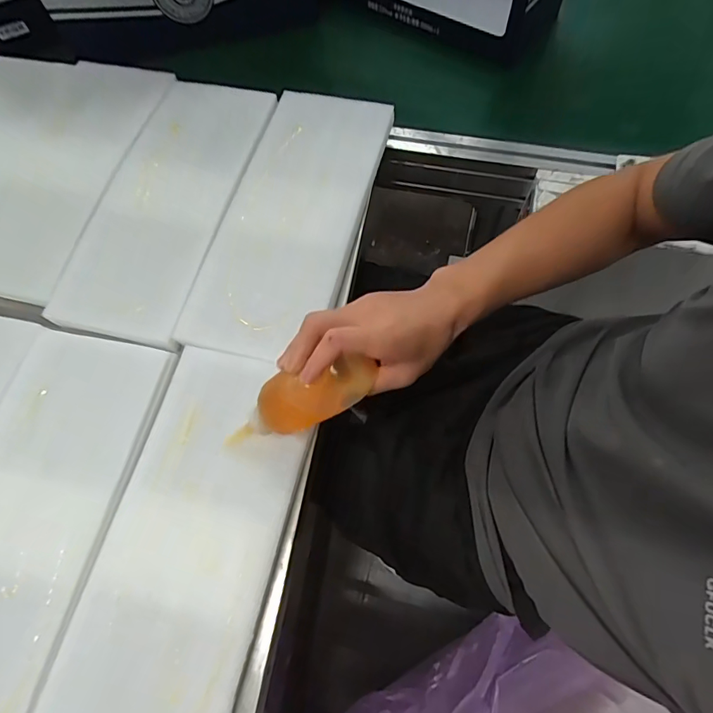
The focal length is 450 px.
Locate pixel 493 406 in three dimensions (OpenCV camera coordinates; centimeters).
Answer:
(14.1, 5.1, 46.4)

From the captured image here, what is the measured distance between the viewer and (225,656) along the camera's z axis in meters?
0.379

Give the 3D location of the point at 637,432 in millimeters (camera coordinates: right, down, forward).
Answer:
(179, 48, 288)

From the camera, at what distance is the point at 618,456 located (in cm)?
29.2

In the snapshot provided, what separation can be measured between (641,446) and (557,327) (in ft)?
0.945

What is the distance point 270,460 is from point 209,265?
0.793ft

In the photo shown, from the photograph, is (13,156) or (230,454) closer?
(230,454)

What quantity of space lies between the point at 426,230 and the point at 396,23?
0.755 meters

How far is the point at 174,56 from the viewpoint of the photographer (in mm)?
746

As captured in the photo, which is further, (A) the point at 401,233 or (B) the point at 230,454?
(A) the point at 401,233

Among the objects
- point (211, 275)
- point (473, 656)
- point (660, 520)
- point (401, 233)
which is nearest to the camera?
point (660, 520)

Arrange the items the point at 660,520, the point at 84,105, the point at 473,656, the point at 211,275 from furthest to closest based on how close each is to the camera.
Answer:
1. the point at 84,105
2. the point at 473,656
3. the point at 211,275
4. the point at 660,520

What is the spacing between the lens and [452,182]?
66.9 cm

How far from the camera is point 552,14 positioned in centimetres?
72.2

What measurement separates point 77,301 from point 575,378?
530mm

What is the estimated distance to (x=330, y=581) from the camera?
1075mm

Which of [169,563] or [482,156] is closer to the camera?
[169,563]

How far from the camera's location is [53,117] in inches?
25.59

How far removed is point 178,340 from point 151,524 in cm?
18.9

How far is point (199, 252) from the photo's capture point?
53.2 cm

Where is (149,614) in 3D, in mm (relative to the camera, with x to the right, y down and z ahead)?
(-183, 228, 399)

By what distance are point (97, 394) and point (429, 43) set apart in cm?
69.7

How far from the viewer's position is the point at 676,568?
9.33 inches
